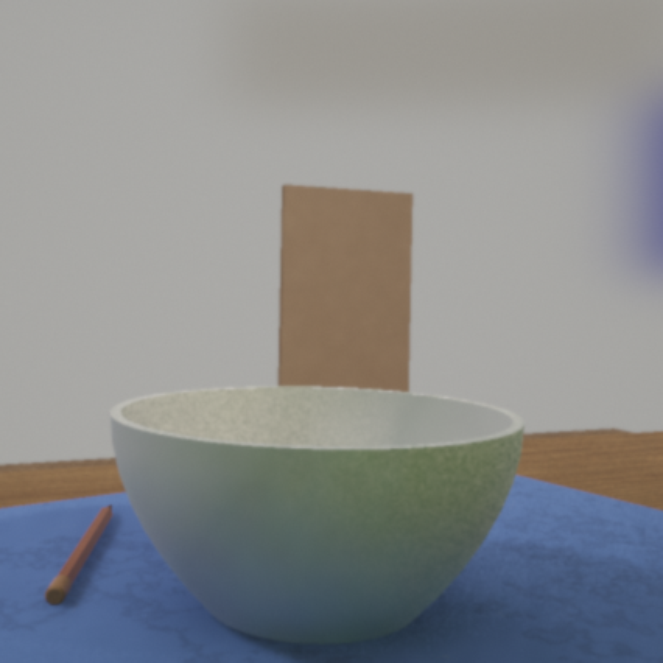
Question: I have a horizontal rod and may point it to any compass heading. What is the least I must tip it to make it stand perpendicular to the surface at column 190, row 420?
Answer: 12°.

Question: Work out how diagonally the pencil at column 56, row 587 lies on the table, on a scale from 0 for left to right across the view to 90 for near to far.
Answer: 84°.

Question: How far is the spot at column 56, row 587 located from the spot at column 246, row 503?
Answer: 5 inches.

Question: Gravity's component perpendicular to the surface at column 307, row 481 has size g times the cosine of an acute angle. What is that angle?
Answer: 82°.

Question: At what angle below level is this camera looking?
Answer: 3°.

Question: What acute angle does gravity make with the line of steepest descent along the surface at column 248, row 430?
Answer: 15°.

